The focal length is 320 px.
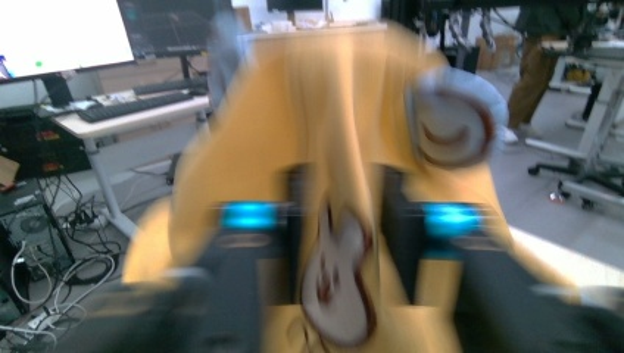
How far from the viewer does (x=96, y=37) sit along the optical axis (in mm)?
1325

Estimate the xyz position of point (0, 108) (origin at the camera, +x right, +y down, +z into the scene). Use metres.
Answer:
(-1.997, -0.440, 2.039)

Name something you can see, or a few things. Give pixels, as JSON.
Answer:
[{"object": "hat", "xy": [331, 111]}]

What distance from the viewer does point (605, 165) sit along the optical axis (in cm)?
203.8

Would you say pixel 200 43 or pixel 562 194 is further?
pixel 562 194

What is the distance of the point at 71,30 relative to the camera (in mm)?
1263

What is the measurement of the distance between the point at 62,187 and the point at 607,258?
3142 mm

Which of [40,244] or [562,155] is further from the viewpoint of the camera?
[562,155]

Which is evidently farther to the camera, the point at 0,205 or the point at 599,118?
the point at 599,118

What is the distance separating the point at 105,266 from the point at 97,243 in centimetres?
19.8

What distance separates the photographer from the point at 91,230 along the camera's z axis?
5.538ft

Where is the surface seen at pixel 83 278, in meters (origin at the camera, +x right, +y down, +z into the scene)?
(-1.006, 0.448, 1.391)

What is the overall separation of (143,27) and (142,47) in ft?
0.309

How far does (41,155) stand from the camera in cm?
215.5

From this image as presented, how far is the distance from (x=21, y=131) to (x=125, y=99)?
48.36 inches

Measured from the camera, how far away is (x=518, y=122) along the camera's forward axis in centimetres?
267.6

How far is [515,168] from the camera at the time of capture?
7.505ft

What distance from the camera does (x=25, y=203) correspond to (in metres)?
1.288
